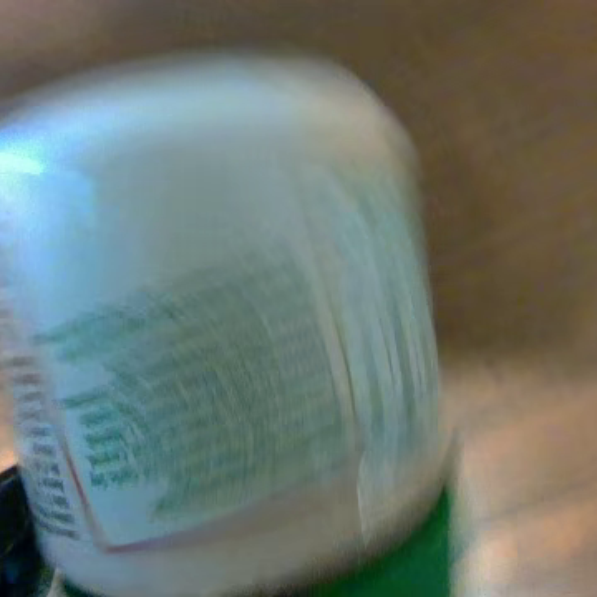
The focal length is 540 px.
Distance from the fingertips to the small bottle near (108, 234): 2.3 in.
